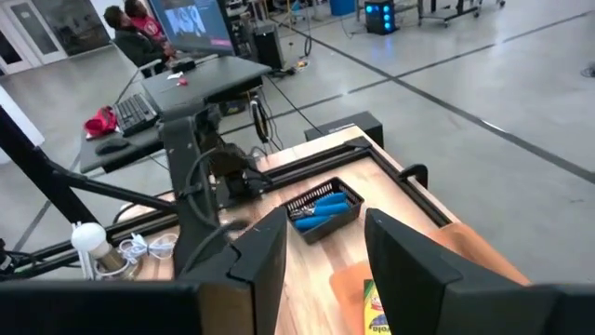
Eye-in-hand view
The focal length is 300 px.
The point at (316, 209) is how far from the camera? A rough figure will do. approximately 65 cm
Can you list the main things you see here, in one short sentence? I see a wooden table with a black basket of blue-handled items, an orange item, a white-capped bottle and cables, plus a desk with a monitor, keyboard and mouse, and people in the background.
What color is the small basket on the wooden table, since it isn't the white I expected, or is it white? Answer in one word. Black
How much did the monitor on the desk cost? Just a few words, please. Can't tell from the photo.
